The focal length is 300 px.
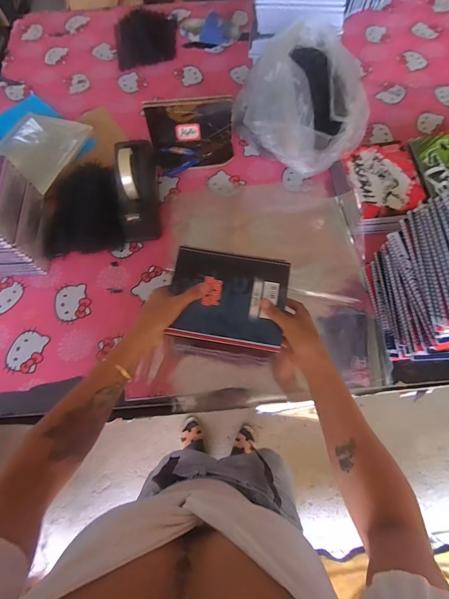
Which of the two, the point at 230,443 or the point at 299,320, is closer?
the point at 299,320

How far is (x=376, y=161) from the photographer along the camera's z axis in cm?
67.7

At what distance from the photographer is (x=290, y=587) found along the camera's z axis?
21.4cm

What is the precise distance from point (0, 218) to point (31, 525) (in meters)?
0.470

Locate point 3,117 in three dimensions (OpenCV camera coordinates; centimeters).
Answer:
(-60.0, -49.5, 81.9)

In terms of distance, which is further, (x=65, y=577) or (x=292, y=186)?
(x=292, y=186)

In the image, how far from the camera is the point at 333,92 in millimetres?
624

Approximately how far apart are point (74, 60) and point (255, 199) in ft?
2.440

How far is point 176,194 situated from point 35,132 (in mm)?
480

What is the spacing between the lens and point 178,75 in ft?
2.886

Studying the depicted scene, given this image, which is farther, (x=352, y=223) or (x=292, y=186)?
(x=292, y=186)

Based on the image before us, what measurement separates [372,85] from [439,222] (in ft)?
2.175

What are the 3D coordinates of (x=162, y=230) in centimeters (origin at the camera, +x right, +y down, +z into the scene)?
(-13.9, -15.4, 67.8)

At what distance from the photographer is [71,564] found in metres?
0.230

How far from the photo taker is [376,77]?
86.3cm

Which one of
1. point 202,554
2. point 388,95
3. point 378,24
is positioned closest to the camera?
point 202,554

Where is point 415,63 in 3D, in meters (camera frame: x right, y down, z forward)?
(0.551, -0.680, 0.870)

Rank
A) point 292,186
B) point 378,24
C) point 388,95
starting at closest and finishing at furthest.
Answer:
1. point 292,186
2. point 388,95
3. point 378,24

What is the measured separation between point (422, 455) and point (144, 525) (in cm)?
156.7

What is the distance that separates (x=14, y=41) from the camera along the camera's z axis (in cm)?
95.9

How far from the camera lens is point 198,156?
749mm

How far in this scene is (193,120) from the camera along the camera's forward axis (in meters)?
0.703

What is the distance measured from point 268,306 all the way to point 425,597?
351 millimetres
